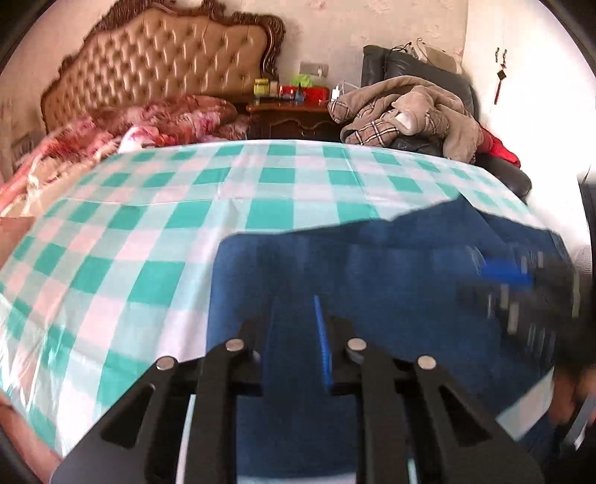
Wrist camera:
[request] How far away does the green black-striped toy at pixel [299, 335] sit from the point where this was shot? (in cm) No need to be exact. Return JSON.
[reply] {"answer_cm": null}
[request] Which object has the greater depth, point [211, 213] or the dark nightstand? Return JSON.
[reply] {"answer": "dark nightstand"}
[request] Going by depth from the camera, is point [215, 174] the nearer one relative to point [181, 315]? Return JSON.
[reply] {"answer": false}
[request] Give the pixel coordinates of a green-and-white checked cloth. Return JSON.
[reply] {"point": [149, 223]}
